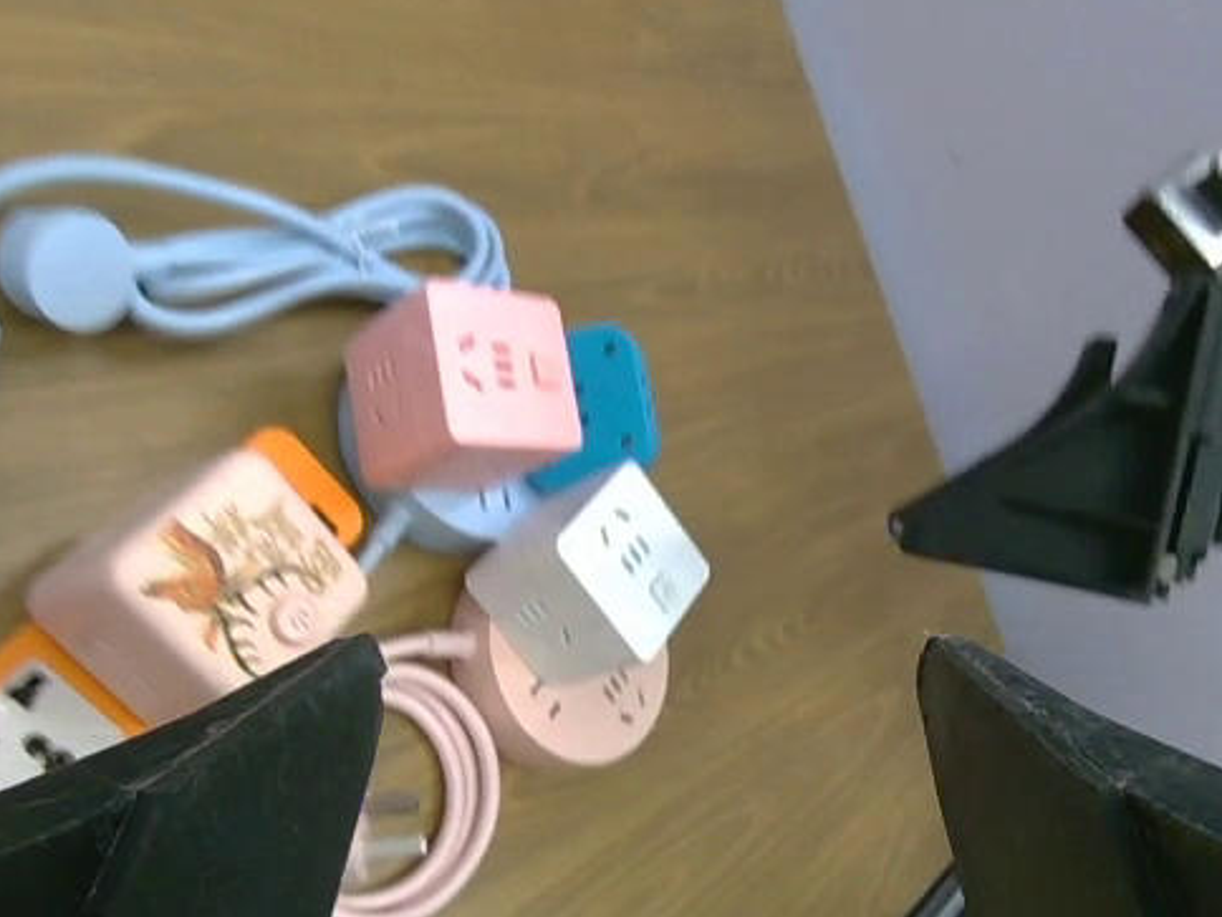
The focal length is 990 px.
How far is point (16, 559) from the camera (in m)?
0.30
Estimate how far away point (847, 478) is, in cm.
67.1
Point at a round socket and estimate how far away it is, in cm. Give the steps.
Location: (584, 723)
Endpoints: (452, 667), (653, 725)
Size in the image = √((653 - 452)² + (725 - 667)²) = 209 px
Actual size ≈ 9.3 cm
Depth = focal length × actual size / size in the image = 990 × 9.3 / 209 = 44.1 cm
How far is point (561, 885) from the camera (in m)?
0.42
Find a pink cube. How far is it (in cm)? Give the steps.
Location: (460, 380)
Endpoints: (353, 399), (568, 368)
Size in the image = √((568 - 353)² + (399 - 368)²) = 217 px
Actual size ≈ 7.9 cm
Depth = focal length × actual size / size in the image = 990 × 7.9 / 217 = 36.0 cm
